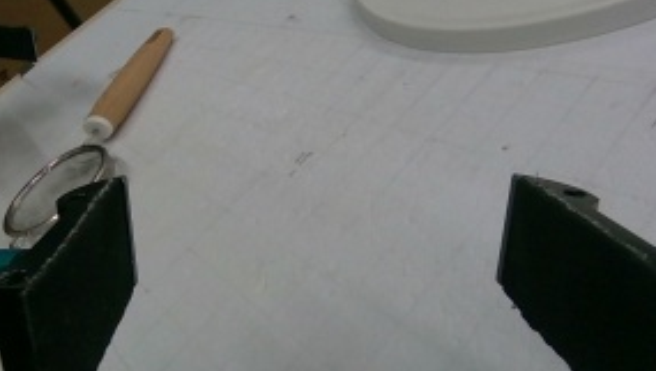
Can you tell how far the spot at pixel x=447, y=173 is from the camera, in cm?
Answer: Approximately 18.8 cm
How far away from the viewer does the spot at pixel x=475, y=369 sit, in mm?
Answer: Approximately 137 mm
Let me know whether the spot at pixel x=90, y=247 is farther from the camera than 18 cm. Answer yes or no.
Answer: No
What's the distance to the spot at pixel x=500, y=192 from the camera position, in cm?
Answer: Approximately 17.5 cm
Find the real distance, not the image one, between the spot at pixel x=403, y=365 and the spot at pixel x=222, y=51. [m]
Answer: Approximately 0.257 m
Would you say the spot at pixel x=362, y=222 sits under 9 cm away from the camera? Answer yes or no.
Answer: No
